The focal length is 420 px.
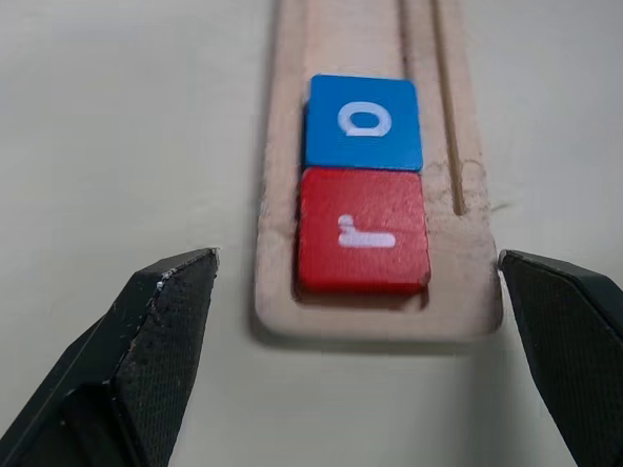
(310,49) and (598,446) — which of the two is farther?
(310,49)

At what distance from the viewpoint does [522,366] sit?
3.64 inches

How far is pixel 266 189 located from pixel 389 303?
41mm

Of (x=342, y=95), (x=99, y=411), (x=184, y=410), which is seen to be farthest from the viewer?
(x=342, y=95)

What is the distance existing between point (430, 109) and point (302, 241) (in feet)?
0.187

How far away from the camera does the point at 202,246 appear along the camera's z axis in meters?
0.101

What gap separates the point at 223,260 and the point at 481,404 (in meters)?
0.066

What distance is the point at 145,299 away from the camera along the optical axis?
0.070 m

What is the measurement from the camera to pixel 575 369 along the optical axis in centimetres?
7.1

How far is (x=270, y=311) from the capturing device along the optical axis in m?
0.092

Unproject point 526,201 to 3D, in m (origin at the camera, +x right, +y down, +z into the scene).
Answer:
(0.056, -0.008, 0.107)

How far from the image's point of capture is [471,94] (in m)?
0.120

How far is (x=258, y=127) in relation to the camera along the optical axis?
0.114 meters

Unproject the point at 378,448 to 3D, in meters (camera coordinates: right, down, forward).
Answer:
(0.013, 0.043, 0.083)

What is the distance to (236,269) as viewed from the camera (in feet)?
0.324

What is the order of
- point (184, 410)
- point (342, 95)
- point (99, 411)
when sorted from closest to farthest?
point (99, 411), point (184, 410), point (342, 95)

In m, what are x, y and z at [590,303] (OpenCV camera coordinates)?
(0.047, 0.012, 0.068)

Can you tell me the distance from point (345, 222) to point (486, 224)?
3.7 centimetres

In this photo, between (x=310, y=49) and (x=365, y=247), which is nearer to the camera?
(x=365, y=247)

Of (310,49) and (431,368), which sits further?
(310,49)

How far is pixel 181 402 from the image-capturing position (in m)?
0.079

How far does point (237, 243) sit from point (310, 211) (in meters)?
0.020
